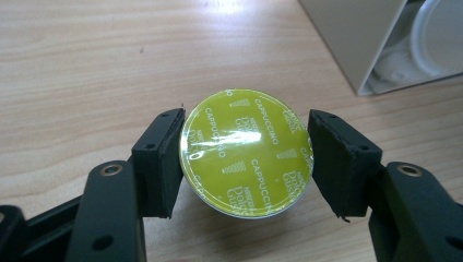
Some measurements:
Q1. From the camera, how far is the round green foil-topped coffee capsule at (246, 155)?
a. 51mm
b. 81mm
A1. b. 81mm

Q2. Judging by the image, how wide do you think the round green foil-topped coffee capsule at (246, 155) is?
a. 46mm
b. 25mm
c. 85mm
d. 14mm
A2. a. 46mm

